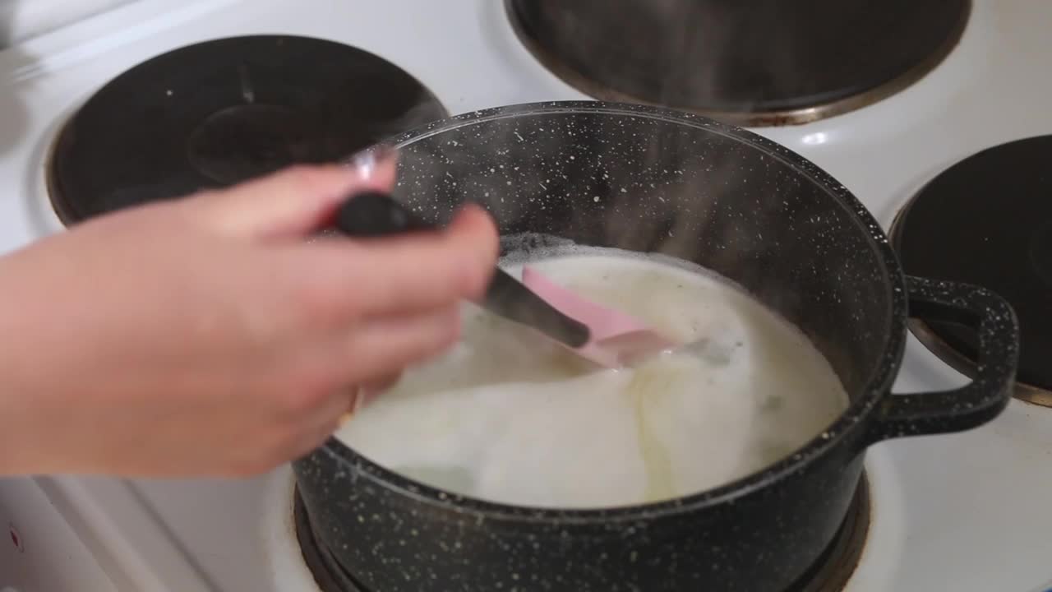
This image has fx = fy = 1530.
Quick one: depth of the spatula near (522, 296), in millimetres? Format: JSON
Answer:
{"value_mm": 585}
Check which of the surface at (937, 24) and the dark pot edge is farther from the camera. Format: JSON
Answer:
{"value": "surface at (937, 24)"}
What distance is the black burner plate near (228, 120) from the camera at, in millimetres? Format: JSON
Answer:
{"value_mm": 749}
